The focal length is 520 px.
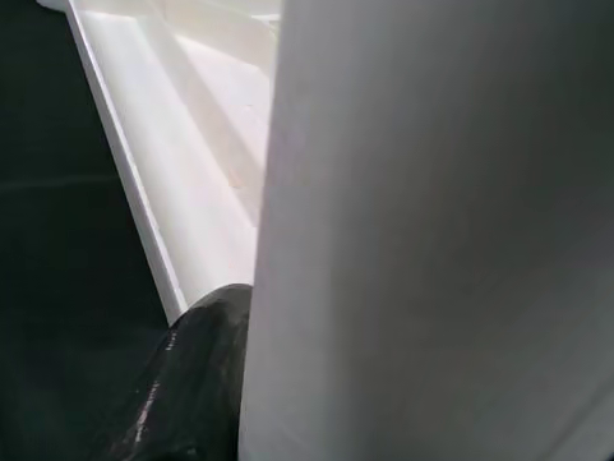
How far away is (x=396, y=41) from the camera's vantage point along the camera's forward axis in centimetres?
9.0

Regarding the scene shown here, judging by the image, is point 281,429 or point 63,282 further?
point 63,282

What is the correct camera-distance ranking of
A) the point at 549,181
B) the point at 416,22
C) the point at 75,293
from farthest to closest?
the point at 75,293
the point at 416,22
the point at 549,181

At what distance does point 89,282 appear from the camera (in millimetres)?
197

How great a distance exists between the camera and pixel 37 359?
16.9 cm

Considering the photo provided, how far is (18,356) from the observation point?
16.9 cm

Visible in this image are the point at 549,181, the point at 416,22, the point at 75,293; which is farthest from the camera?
the point at 75,293

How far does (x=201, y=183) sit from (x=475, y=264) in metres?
0.19

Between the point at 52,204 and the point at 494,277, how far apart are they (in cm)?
22.0

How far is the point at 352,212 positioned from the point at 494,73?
0.02 metres

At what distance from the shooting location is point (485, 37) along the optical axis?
54mm

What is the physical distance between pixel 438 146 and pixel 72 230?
0.20m

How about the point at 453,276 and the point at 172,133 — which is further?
the point at 172,133

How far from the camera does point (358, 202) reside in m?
0.07

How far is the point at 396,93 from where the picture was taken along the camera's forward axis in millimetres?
65

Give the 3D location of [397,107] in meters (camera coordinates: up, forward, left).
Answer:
(0.015, 0.064, -0.011)

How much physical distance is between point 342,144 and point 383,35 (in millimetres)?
34

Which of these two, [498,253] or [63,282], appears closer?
[498,253]

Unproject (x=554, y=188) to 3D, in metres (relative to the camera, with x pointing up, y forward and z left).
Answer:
(0.004, 0.050, -0.024)

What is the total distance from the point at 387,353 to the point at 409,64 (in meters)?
0.04

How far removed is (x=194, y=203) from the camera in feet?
0.73

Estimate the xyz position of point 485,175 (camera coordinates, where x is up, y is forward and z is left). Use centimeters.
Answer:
(0.6, 5.2, -1.8)

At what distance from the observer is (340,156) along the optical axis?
0.242 ft
